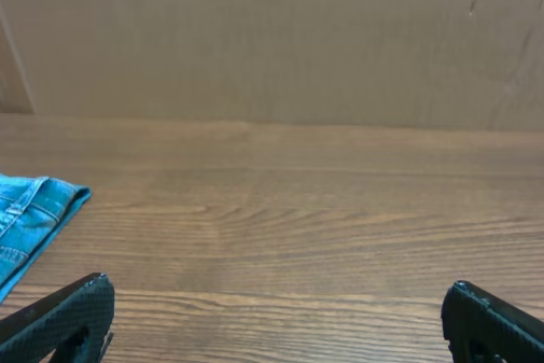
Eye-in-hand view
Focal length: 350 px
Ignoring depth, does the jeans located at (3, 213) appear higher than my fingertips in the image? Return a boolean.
True.

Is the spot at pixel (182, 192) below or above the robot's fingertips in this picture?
In the picture, the spot at pixel (182, 192) is above the robot's fingertips.

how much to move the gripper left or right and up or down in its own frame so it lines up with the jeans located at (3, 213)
It's 0.251 m left and 0.101 m down.

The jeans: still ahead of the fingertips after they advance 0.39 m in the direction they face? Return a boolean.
False

